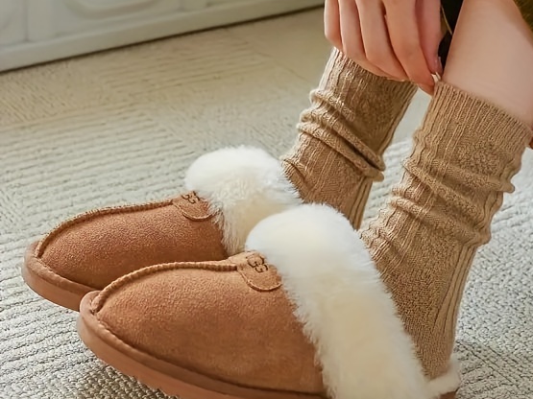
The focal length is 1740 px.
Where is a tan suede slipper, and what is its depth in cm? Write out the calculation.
Location: (274, 331)
Opposite edges: (84, 302), (455, 368)
Size in pixels = √((455 - 84)² + (368 - 302)²) = 377 px
Actual size ≈ 24.5 cm
Distance from the camera = focal length · actual size / size in pixels = 1740 · 24.5 / 377 = 113.1 cm
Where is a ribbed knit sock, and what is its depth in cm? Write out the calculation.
Location: (444, 215)
Opposite edges: (426, 373), (475, 100)
Size in pixels = √((475 - 426)² + (373 - 100)²) = 277 px
Actual size ≈ 18.1 cm
Distance from the camera = focal length · actual size / size in pixels = 1740 · 18.1 / 277 = 113.7 cm
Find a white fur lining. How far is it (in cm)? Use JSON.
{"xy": [348, 314], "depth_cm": 112.2}
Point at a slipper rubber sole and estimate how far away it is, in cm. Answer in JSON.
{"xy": [239, 393], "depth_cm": 111.6}
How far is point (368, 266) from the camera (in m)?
1.139
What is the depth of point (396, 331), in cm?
113.0
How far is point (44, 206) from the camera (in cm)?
143.4
